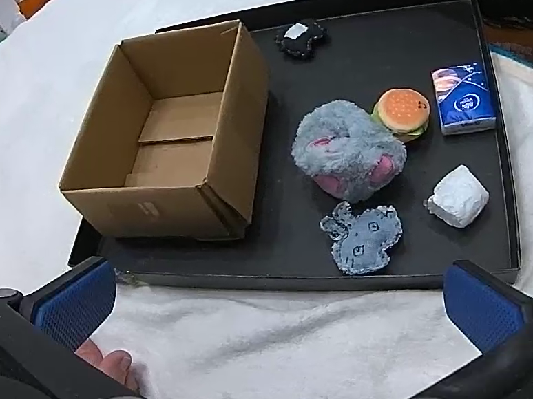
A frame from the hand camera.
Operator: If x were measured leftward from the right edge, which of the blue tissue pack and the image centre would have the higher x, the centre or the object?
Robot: The centre.
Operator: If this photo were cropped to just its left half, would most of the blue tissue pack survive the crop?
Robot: No.
